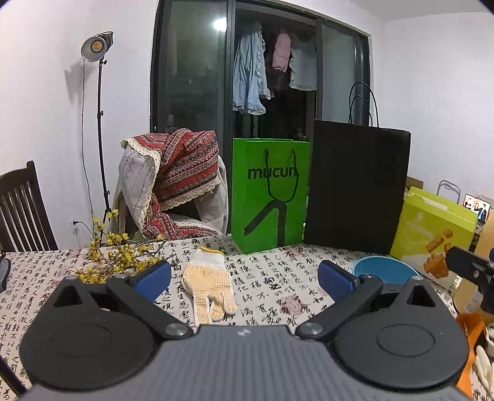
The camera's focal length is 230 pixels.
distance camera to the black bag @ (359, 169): 51.5 centimeters
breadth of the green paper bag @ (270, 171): 18.7 centimeters
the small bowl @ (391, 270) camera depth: 39.8 centimeters
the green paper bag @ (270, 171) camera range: 52.3 centimeters
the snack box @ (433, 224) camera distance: 41.8 centimeters
